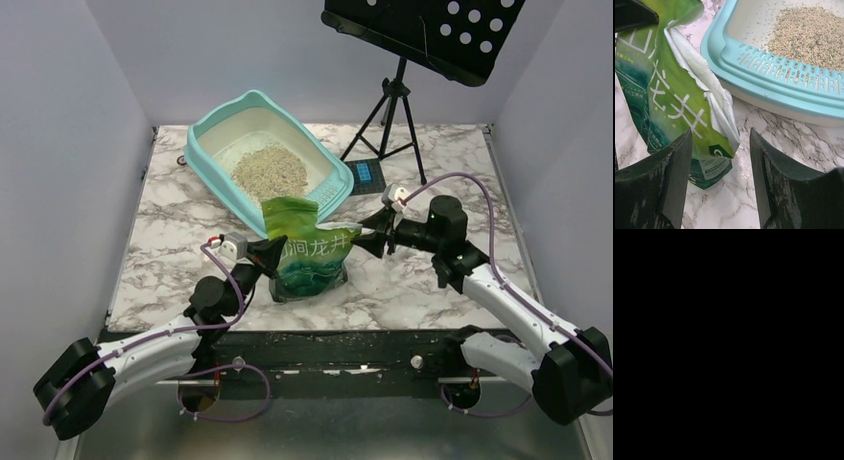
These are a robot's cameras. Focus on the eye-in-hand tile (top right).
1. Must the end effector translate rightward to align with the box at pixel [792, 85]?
yes
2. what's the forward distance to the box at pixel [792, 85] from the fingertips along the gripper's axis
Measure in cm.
Something like 13 centimetres.
